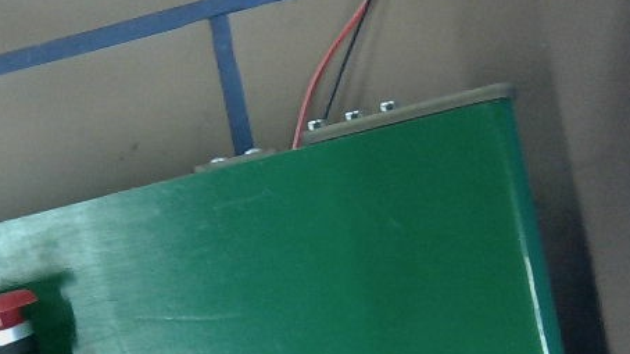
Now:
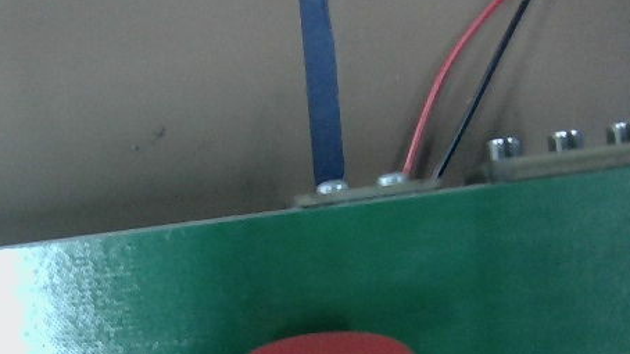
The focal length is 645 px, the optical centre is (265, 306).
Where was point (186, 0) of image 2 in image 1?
[143, 60]
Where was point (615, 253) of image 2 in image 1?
[383, 180]
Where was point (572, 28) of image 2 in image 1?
[396, 45]
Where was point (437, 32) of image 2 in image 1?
[307, 59]
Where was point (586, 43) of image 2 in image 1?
[407, 53]
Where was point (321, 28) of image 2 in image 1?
[230, 67]
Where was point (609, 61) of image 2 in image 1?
[425, 63]
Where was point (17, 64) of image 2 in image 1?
[41, 114]
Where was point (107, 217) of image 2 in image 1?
hidden
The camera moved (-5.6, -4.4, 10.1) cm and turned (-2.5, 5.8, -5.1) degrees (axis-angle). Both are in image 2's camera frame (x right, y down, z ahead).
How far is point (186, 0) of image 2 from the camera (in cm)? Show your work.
In image 1: (143, 60)
Lens distortion: small
Corrected for the turn = (143, 60) rotated by (2.5, -5.8, 5.1) degrees = (96, 8)
Shift in x = 96 - 186 = -90 px
Pixels from centre = 96 - 265 = -169 px
Depth = (focal length × move right - pixels from centre × move ahead) / shift = (645 × (-5.6) - (-169) × 10.1) / (-90) = (-3612 - (-1706.9)) / (-90) = -1905.1 / (-90) = 21.2 cm
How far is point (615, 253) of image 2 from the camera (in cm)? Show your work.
In image 1: (383, 180)
Lens distortion: small
Corrected for the turn = (383, 180) rotated by (2.5, -5.8, 5.1) degrees = (329, 161)
Shift in x = 329 - 615 = -286 px
Pixels from centre = 329 - 265 = 64 px
Depth = (focal length × move right - pixels from centre × move ahead) / shift = (645 × (-5.6) - 64 × 10.1) / (-286) = (-3612 - 646.4) / (-286) = -4258.4 / (-286) = 14.9 cm
